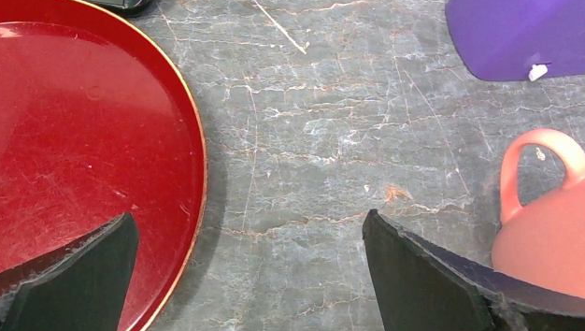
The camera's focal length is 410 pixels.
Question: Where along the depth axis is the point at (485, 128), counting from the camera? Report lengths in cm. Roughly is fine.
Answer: 33 cm.

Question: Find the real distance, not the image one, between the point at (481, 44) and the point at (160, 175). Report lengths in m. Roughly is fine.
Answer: 0.27 m.

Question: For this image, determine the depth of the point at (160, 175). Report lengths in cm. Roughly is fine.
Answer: 28 cm.

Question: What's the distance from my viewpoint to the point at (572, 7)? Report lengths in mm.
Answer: 286 mm.

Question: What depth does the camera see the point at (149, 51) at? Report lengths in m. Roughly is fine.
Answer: 0.30 m.

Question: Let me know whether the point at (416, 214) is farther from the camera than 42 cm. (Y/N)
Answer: N.

